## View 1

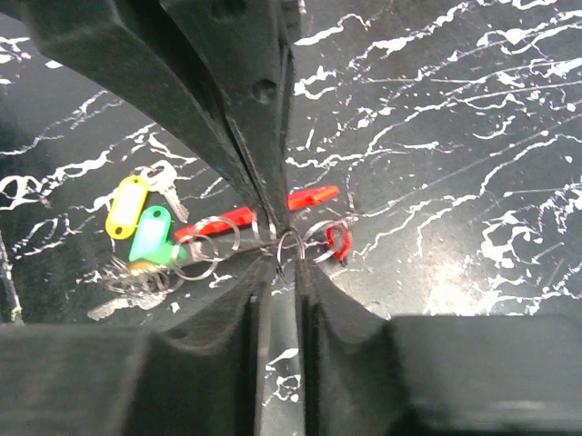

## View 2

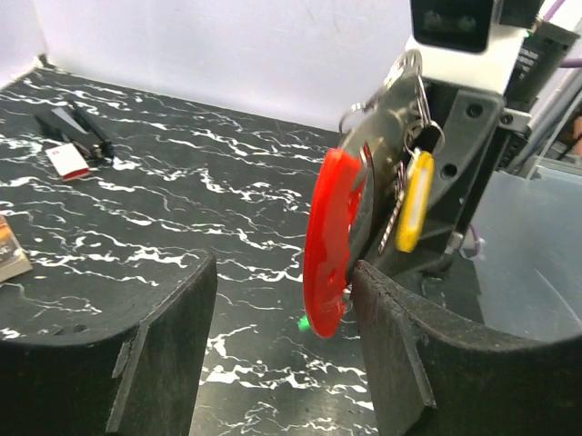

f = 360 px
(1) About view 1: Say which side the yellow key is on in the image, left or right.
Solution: left
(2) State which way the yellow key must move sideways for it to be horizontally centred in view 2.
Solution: left
